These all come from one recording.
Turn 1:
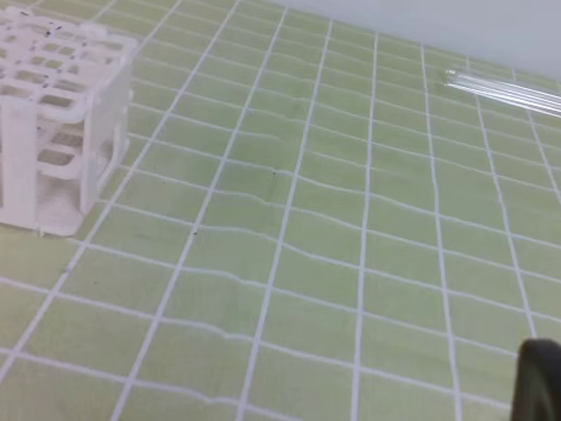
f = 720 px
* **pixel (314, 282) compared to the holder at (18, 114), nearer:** The holder at (18, 114).
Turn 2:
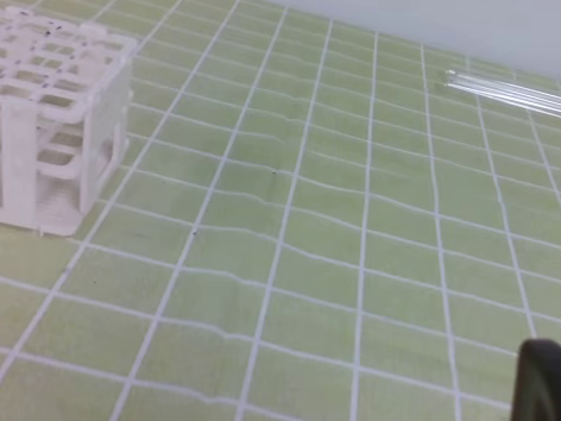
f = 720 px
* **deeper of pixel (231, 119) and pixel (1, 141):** Pixel (231, 119).
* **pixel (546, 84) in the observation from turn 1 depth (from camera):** 75.7 cm.
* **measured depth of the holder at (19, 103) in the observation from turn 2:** 32.6 cm.
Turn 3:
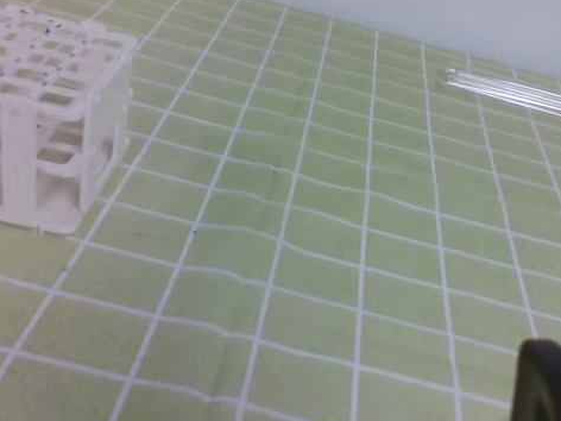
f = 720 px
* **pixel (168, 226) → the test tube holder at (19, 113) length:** 10.2 cm.
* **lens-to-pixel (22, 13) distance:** 40.7 cm.
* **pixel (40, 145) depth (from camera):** 34.6 cm.
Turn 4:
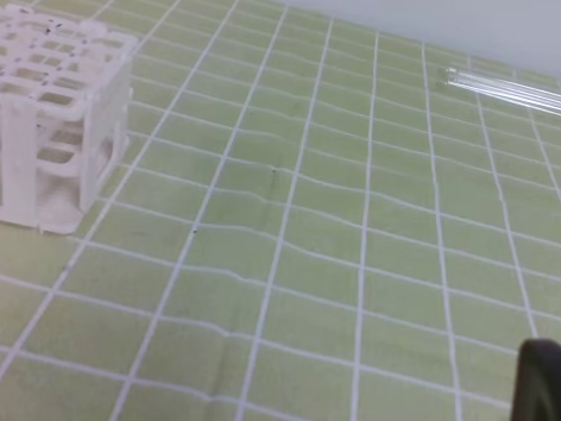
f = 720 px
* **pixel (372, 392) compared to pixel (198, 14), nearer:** Pixel (372, 392).
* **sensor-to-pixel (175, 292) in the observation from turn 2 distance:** 35.5 cm.
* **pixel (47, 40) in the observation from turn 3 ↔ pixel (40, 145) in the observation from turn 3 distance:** 7.2 cm.
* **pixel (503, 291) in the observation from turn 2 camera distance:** 42.5 cm.
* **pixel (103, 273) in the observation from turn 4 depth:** 35.2 cm.
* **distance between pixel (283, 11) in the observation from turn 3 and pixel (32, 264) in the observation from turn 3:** 48.2 cm.
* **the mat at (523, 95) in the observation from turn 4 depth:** 70.3 cm.
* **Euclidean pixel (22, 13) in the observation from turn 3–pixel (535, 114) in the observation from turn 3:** 46.2 cm.
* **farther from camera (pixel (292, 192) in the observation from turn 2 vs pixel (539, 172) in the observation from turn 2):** Pixel (539, 172) in the observation from turn 2.
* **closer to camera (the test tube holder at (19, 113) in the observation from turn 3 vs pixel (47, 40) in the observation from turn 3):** The test tube holder at (19, 113) in the observation from turn 3.
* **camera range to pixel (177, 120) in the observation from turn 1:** 50.5 cm.
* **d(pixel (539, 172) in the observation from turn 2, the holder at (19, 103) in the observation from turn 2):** 41.0 cm.
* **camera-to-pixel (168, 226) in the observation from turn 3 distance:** 39.8 cm.
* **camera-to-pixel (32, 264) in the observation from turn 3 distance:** 34.6 cm.
